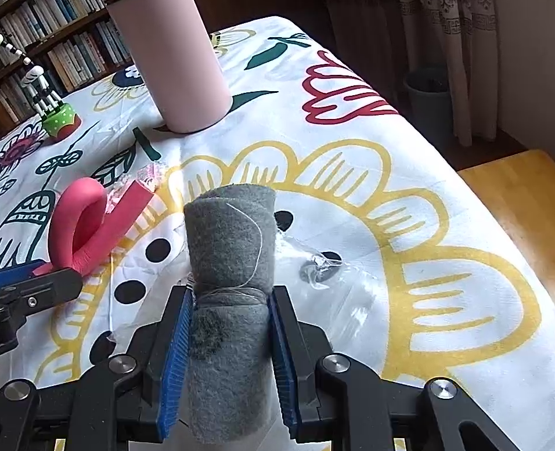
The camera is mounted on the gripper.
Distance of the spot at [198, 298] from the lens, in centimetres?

Estimated at 11.4 cm.

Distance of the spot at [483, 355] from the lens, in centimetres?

Estimated at 11.4 cm.

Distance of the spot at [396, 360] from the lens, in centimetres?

Estimated at 12.4 cm.

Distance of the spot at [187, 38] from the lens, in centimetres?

Estimated at 23.1 cm.

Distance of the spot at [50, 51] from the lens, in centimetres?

Estimated at 112.2 cm.

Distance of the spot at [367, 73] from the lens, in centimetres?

Estimated at 140.3 cm.

